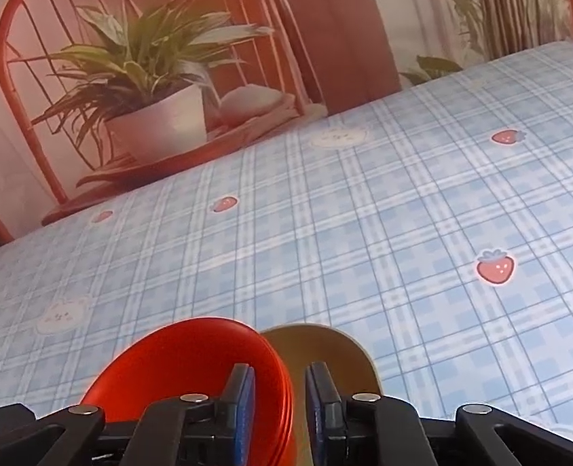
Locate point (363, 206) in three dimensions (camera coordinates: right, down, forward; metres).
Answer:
(0.063, -0.022, 0.413)

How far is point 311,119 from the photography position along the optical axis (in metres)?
0.719

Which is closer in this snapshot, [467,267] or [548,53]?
[467,267]

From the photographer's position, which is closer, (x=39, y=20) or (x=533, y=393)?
(x=533, y=393)

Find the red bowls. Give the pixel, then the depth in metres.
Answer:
[193,379], 0.205 metres

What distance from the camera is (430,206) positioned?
0.379 m

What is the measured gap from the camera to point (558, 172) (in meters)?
0.353

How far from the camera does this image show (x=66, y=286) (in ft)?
1.610

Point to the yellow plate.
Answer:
(335, 359)

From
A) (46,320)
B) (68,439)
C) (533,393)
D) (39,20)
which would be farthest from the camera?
(39,20)

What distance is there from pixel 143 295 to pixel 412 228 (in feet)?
0.757

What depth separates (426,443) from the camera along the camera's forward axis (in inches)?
2.98

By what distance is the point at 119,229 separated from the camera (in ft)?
1.788

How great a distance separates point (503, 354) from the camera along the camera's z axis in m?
0.256

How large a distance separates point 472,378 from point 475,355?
16mm

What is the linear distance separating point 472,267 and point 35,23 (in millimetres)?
612

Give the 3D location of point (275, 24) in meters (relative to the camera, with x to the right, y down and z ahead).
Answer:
(-0.013, -0.274, 0.630)

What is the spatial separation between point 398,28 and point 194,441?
66.4 cm

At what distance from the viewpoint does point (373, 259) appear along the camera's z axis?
357 mm
